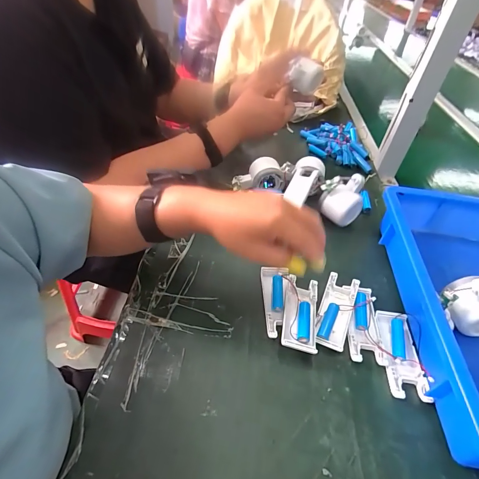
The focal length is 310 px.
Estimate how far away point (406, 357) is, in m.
0.36
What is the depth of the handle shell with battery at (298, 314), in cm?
38.1
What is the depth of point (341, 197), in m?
0.48
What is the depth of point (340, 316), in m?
0.38
